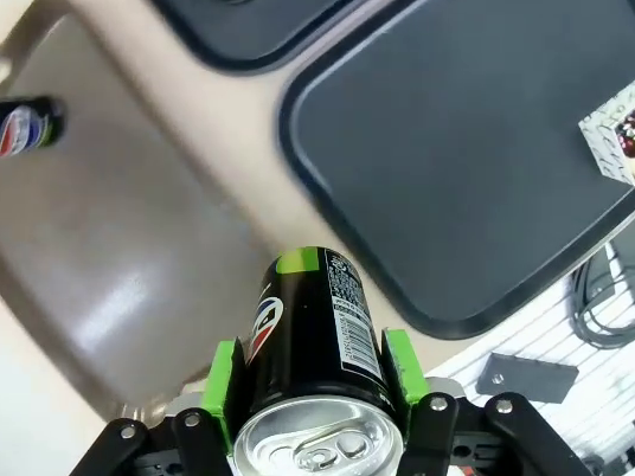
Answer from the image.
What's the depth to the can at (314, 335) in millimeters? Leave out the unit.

123

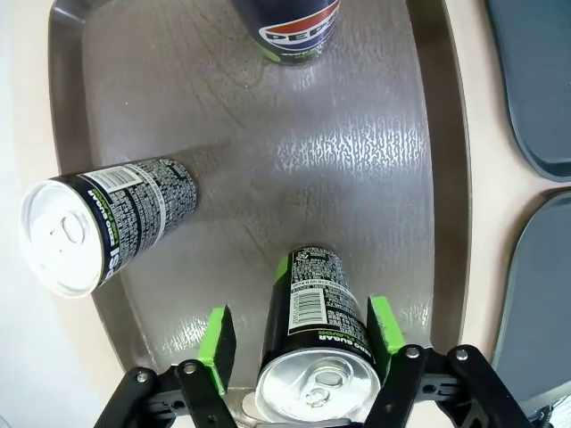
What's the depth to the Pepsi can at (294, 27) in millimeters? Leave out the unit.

116

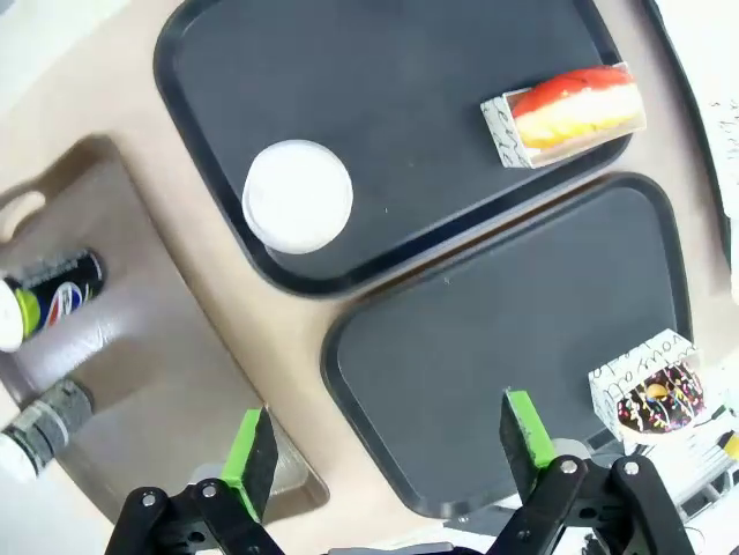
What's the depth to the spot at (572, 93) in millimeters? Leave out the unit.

199

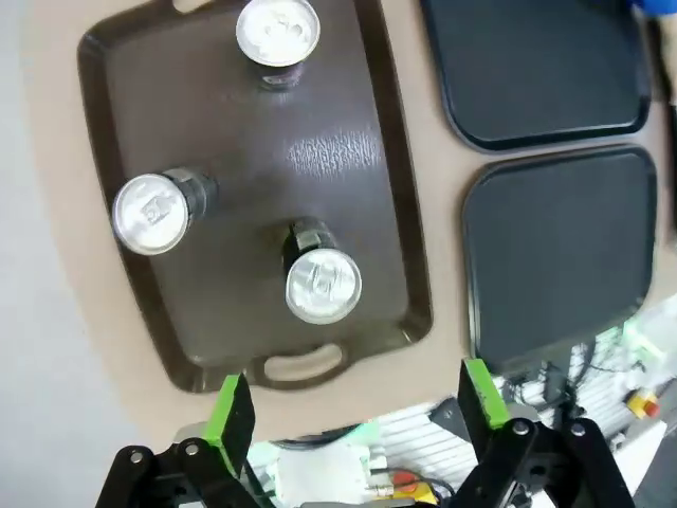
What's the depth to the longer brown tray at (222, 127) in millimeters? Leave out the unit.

317

